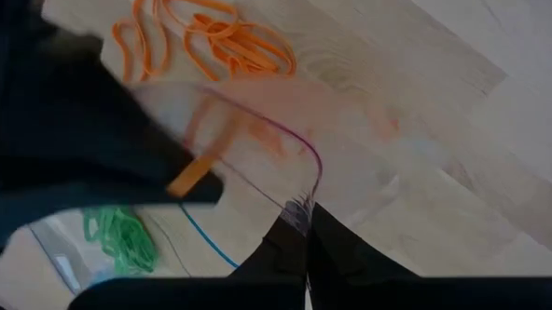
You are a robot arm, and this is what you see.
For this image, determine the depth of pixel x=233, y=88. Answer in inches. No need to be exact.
~11 inches
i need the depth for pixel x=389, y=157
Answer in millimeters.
~265 millimeters
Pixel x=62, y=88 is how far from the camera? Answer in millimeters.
~96 millimeters
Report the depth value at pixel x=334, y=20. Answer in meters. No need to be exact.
~0.24 meters
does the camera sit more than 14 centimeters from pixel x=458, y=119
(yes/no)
yes
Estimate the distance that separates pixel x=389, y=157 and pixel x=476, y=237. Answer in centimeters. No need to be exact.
~11 centimeters
